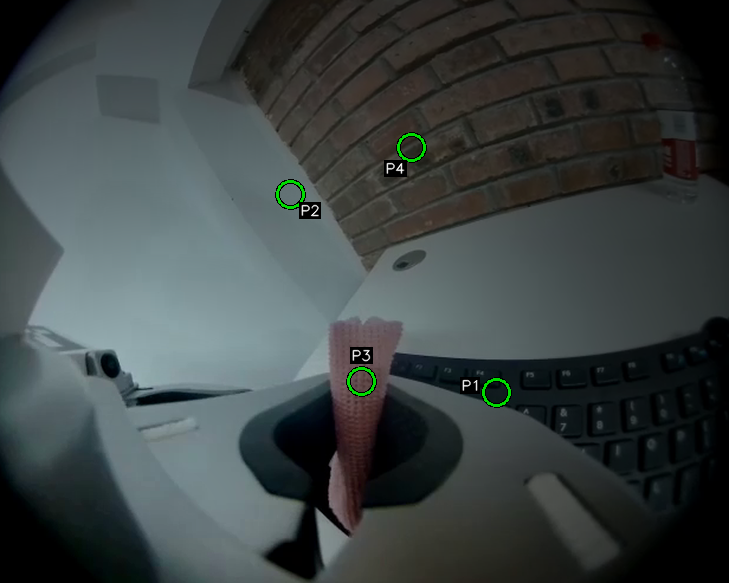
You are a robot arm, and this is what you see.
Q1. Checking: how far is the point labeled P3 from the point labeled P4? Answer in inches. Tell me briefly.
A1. Looks like 14.5 inches.

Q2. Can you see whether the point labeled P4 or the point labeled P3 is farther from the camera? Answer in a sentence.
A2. The point labeled P4 is further away.

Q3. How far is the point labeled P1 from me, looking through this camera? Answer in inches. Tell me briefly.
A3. 3.1 inches or so.

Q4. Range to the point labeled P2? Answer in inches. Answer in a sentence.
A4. That's 14.9 inches.

